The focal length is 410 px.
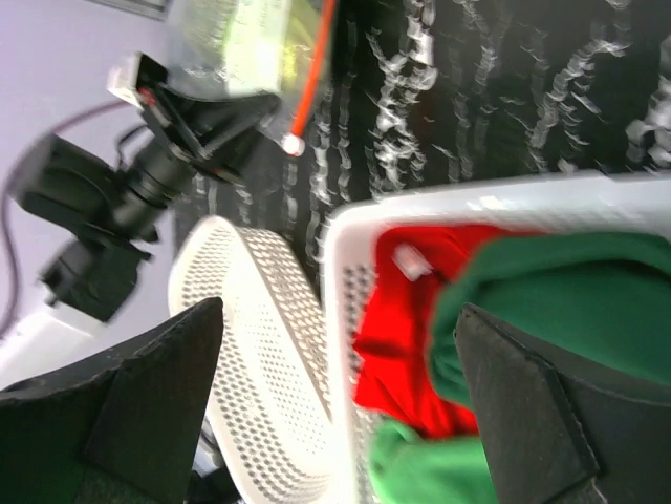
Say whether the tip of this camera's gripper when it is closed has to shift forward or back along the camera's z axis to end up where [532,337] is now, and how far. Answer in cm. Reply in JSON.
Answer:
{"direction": "back", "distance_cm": 4.1}

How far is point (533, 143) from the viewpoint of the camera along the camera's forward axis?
0.314 meters

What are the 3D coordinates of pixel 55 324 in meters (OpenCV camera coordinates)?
(-0.256, 0.062, 0.365)

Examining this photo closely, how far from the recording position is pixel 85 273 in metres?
0.371

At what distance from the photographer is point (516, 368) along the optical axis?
98 mm

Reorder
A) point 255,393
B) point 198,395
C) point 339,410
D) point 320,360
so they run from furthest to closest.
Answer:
1. point 255,393
2. point 320,360
3. point 339,410
4. point 198,395

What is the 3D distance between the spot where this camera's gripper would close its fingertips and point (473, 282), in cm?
11.3

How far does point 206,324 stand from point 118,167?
316 mm

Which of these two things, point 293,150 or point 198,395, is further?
point 293,150

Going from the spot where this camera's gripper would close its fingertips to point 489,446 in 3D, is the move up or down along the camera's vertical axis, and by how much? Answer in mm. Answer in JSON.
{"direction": "down", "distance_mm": 35}

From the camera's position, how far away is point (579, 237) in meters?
0.223

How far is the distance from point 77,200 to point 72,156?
0.119 ft

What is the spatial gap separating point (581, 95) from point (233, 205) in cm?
46.8

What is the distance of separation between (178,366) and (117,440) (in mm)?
31

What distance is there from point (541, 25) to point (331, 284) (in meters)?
0.250

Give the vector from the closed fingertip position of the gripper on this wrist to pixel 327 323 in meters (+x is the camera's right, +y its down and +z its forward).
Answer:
(-0.008, 0.037, 0.196)

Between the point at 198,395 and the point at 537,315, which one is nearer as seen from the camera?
the point at 198,395

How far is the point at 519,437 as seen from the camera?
9.7 centimetres

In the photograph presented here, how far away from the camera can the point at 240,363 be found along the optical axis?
2.027ft

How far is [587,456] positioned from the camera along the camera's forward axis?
0.070 meters

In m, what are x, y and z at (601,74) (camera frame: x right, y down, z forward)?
(0.179, -0.125, 0.278)

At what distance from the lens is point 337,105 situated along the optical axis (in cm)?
44.9

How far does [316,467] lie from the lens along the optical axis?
53.7cm

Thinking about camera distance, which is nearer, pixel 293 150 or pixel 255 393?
pixel 293 150

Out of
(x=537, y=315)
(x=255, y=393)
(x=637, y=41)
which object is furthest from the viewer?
(x=255, y=393)

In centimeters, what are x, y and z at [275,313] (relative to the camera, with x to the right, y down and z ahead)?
(-6.7, 5.9, 42.6)

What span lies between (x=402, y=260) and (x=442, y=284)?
0.127ft
